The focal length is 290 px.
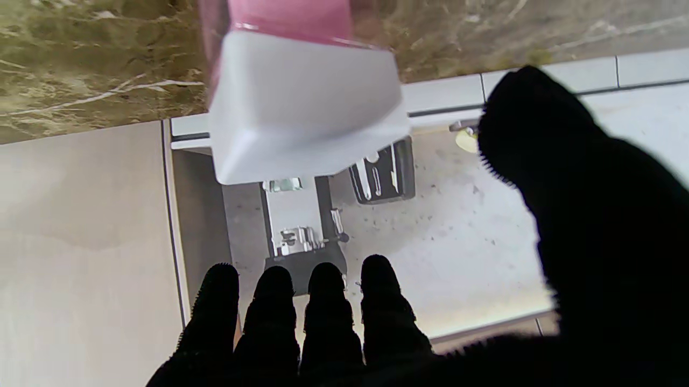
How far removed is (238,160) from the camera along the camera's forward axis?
9.0cm

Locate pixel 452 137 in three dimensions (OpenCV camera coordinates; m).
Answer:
(0.199, -0.093, 0.496)

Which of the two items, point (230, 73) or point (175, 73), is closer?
point (230, 73)

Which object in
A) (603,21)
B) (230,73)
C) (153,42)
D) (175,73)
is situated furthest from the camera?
(603,21)

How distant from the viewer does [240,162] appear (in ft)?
0.301

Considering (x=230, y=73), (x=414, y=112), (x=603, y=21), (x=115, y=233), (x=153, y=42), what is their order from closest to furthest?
1. (x=230, y=73)
2. (x=153, y=42)
3. (x=603, y=21)
4. (x=115, y=233)
5. (x=414, y=112)

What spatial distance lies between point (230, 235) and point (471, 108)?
1.403 feet

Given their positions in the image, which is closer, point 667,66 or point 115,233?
point 115,233

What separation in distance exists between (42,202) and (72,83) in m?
0.231

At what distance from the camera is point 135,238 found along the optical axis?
0.387 metres

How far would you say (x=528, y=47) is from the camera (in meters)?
0.347

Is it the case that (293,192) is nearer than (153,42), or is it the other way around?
(153,42)

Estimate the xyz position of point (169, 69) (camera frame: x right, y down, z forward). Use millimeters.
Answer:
(-146, -109, 259)

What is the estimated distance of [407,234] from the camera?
1.551 ft

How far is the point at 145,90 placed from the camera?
0.283m

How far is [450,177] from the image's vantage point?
487 mm

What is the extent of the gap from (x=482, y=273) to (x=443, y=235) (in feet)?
0.277

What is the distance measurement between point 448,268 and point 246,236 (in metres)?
0.315

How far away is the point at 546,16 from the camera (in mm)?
291

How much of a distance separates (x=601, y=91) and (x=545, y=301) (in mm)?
365

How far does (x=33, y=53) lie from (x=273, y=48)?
0.248 m

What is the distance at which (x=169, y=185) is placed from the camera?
40.5 cm

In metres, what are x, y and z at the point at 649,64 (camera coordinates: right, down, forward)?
(0.514, -0.208, 0.468)
